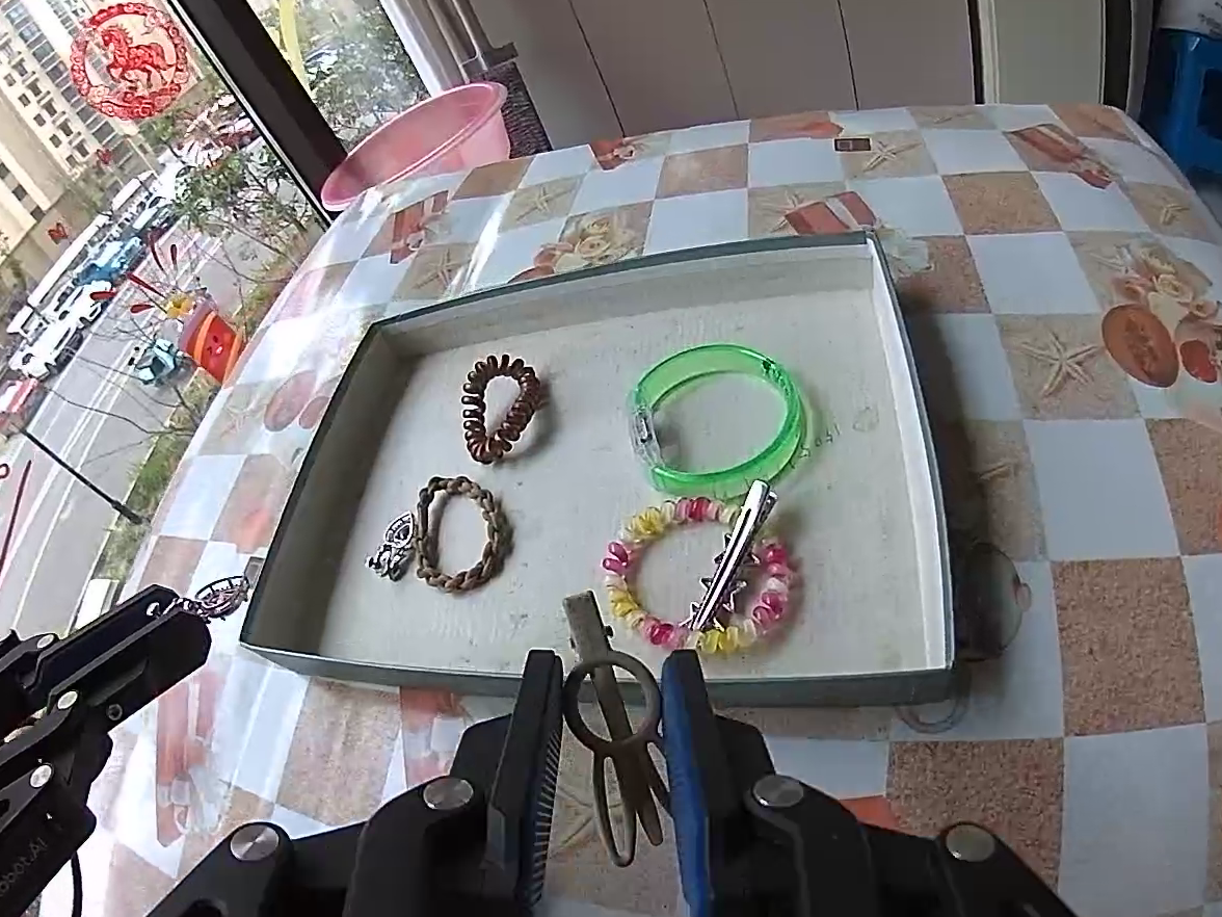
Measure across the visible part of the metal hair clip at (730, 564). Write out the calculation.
Real size ~ 5.8 cm
Edges: (700, 632), (767, 484)
Size in the image = sqrt((767 - 700)**2 + (632 - 484)**2) = 162 px
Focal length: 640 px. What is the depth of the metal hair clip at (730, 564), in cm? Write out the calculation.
Distance = focal length * real size / size in the image = 640 * 5.8 / 162 = 22.9 cm
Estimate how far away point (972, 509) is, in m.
0.22
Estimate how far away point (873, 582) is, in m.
0.22
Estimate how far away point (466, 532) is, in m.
0.29
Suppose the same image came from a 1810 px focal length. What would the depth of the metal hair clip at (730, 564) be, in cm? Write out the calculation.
Distance = focal length * real size / size in the image = 1810 * 5.8 / 162 = 64.8 cm
